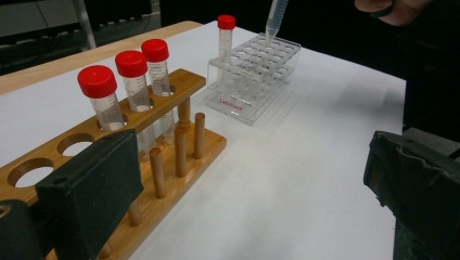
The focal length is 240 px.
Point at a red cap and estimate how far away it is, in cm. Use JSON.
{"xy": [97, 78], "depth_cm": 14.3}
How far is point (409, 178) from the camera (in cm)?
6.9
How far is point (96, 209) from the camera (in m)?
0.062
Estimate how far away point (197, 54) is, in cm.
49.1
